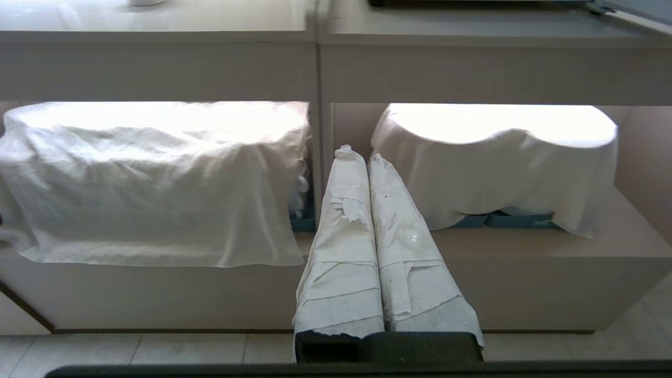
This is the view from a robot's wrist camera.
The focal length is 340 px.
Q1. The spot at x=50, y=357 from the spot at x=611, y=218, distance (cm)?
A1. The real-world distance between the spot at x=50, y=357 and the spot at x=611, y=218 is approximately 163.7 centimeters.

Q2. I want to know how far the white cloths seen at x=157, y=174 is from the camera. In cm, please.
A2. From the look of it, the white cloths seen at x=157, y=174 are 75.8 centimeters from the camera.

